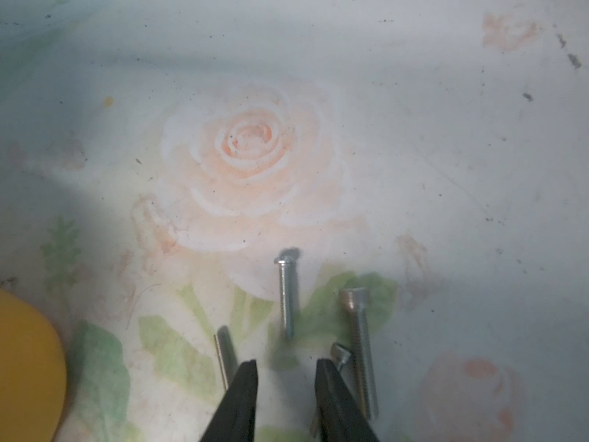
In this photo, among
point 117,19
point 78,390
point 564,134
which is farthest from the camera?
point 117,19

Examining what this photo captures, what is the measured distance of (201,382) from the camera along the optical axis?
107 mm

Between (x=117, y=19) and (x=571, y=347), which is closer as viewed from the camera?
(x=571, y=347)

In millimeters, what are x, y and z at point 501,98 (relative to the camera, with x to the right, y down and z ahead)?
(108, -60, 139)

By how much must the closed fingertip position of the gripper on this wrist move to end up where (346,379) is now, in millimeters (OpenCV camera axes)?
(27, 10, 13)

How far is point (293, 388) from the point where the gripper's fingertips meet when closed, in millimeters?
19

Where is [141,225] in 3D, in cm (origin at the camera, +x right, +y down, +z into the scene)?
(-8.0, 0.2, 12.4)

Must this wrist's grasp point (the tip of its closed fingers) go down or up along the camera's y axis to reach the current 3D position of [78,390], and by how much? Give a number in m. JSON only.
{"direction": "down", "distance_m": 0.019}

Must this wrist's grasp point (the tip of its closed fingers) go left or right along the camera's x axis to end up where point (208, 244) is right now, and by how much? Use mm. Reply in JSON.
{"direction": "left", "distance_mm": 38}

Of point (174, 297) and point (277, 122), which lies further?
point (277, 122)

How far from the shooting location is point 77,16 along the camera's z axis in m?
0.157

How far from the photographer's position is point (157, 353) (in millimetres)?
110

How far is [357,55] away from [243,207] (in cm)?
10.4

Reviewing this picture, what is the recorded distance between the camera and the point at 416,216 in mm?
124

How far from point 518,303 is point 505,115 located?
88 mm

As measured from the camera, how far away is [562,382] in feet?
0.351

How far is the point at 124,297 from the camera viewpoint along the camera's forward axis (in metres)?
0.116

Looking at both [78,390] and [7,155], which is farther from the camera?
[7,155]

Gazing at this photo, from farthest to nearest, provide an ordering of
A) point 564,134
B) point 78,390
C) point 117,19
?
point 117,19 → point 564,134 → point 78,390

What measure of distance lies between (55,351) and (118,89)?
0.436 ft

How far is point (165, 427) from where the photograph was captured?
0.336 feet

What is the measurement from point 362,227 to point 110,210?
131 mm

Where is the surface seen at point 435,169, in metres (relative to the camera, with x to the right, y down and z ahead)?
(0.070, -0.024, 0.130)

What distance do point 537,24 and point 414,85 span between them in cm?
7.7

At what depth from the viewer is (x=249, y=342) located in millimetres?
110

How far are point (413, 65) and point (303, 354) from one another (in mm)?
153

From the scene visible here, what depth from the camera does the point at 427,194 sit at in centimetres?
12.6
